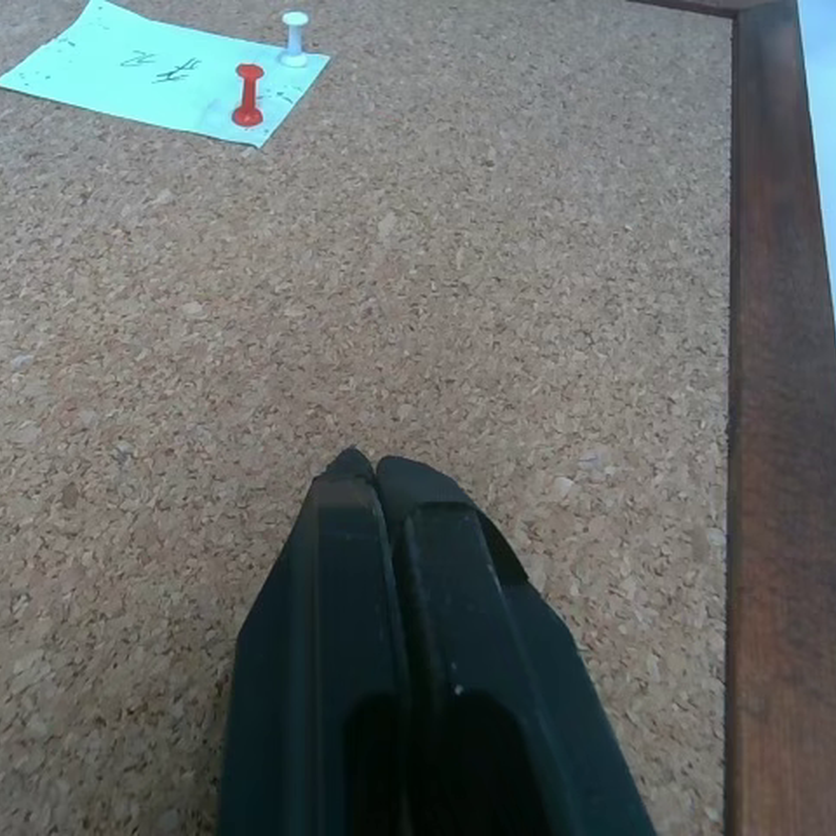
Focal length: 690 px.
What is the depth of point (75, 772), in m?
0.08
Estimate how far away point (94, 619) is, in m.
0.09
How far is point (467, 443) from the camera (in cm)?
11.2
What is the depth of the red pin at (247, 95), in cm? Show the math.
Actual span ≈ 1.5 cm
Edge pixels: (246, 128), (249, 63)
Apparent span = √((249 − 246)² + (128 − 63)²) = 65 px
Depth = focal length × actual span ÷ apparent span = 690 × 1.5 ÷ 65 = 15.9 cm
